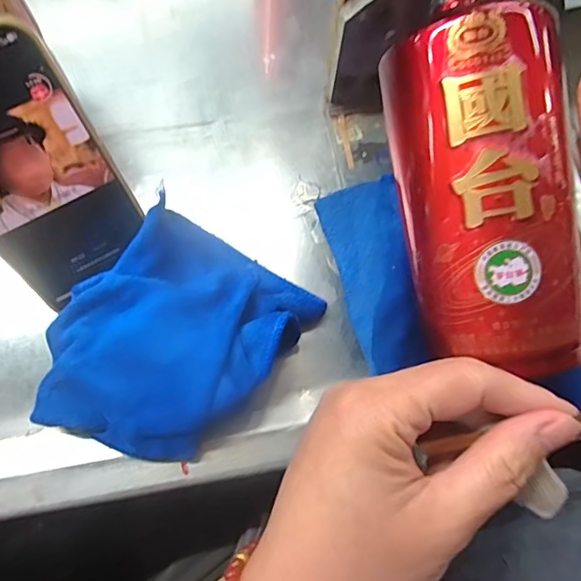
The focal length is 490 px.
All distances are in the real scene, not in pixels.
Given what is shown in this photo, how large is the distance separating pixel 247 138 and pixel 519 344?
224 millimetres

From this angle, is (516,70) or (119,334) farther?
(119,334)

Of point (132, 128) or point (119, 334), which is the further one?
point (132, 128)

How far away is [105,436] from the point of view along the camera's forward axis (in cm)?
28.7

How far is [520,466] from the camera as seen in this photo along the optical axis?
0.559 feet

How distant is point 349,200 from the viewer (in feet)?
1.022

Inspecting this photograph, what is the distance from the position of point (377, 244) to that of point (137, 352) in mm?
152

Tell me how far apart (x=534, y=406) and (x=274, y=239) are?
19.5 cm

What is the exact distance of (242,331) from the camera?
0.276 metres

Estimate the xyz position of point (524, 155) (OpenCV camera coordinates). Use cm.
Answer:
(10.0, -5.8, 21.1)

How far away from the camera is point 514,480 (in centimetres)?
16.9

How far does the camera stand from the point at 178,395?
272mm

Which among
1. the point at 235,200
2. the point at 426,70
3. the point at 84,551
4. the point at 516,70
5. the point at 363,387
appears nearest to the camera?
the point at 363,387

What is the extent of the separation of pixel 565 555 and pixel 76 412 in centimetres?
26.3

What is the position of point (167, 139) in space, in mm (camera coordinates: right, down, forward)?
(-86, -106, 345)

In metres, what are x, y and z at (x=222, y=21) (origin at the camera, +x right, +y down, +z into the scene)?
(-0.050, -0.197, 0.361)

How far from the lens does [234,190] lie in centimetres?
33.6

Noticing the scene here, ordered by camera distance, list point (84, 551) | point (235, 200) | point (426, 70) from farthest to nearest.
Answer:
point (84, 551) → point (235, 200) → point (426, 70)

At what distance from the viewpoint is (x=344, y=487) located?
16.4cm

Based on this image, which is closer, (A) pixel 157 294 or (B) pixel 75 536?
(A) pixel 157 294

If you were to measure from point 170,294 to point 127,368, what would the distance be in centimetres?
4.6

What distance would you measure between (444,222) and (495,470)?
111mm

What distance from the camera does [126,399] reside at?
10.79 inches
